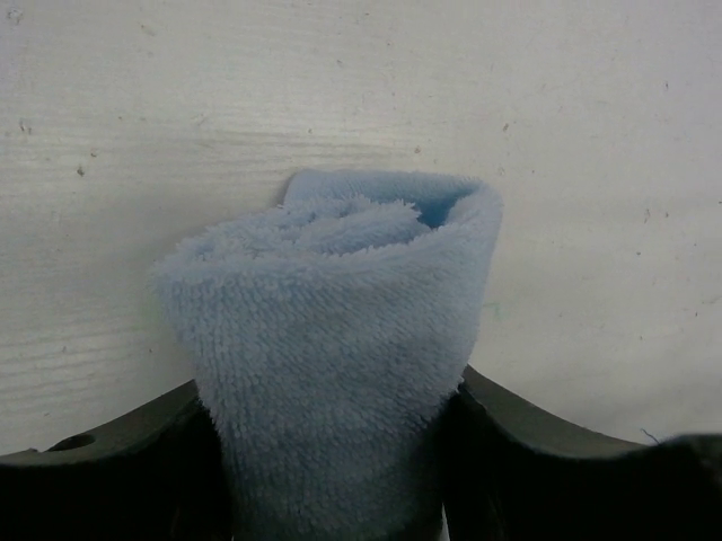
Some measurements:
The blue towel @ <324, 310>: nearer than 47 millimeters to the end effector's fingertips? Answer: No
